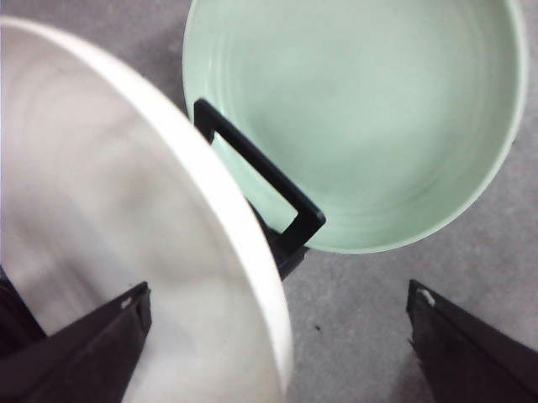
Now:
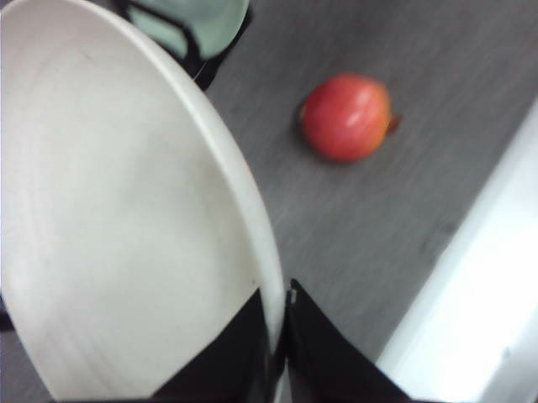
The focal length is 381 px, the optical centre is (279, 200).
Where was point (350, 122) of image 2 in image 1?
out of view
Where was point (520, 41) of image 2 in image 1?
out of view
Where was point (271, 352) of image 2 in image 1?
on the gripper
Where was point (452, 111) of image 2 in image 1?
out of view
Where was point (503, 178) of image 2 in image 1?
out of view
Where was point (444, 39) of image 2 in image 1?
out of view
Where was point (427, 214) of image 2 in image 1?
out of view
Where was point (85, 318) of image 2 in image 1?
out of view
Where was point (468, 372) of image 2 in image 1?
out of view
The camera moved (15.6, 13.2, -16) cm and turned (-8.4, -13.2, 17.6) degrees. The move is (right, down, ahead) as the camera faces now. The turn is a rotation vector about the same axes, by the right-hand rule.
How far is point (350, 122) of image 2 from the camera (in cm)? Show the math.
Same point in image 1: out of view, so can't triangulate
Depth ≈ 33.5 cm
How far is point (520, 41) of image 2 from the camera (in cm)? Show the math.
Same point in image 1: out of view, so can't triangulate
Depth ≈ 39.1 cm
